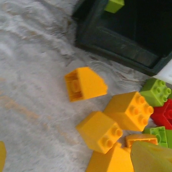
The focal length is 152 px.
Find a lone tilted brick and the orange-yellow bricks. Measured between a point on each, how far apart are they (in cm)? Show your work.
Lone tilted brick: pixel (85, 82), depth ≈ 14.8 cm
Orange-yellow bricks: pixel (99, 131), depth ≈ 15.5 cm
Gap in the image plane ≈ 5.1 cm
Depth gap = 15.5 − 14.8 = 0.7 cm
Straight-line distance = √(gap in the image plane² + depth gap²) = √(5.1² + 0.7²) = 5.1 cm
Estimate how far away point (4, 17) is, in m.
0.156
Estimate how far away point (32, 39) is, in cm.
16.5
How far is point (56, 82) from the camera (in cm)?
17.0
